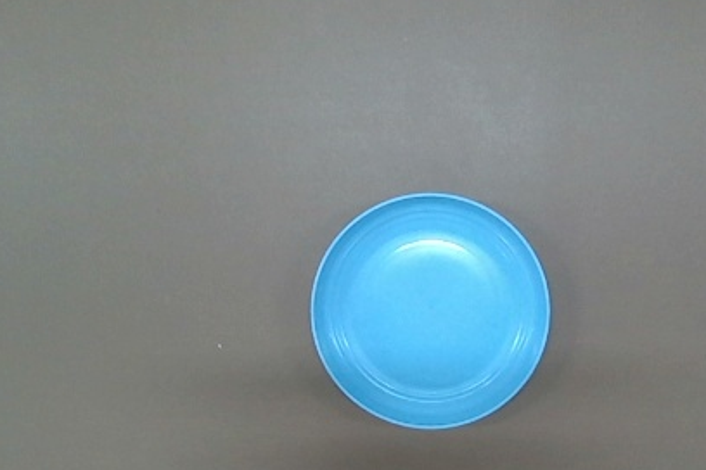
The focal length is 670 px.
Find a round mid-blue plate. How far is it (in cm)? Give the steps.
Position in the image: (430, 313)
Edge pixels: (312, 311), (549, 311)
Span in the image = 549 - 312 = 237 px
Actual span ≈ 19.6 cm
Distance = focal length * actual span / span in the image = 670 * 19.6 / 237 = 55.4 cm
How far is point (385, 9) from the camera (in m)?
0.543
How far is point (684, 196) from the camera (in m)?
0.566
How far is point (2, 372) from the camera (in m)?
0.586
